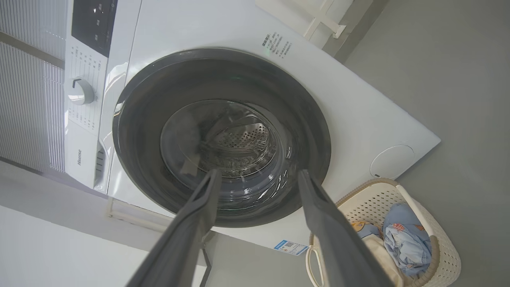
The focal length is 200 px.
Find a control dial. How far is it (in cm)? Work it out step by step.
Location: (81, 91)
Edge pixels: (76, 77), (82, 104)
Size in the image = √((82 − 76)² + (104 − 77)²) = 28 px
Actual size ≈ 5.3 cm
Depth = focal length × actual size / size in the image = 200 × 5.3 / 28 = 37.9 cm
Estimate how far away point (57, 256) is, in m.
1.346
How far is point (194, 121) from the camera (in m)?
0.454
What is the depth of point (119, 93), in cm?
39.7
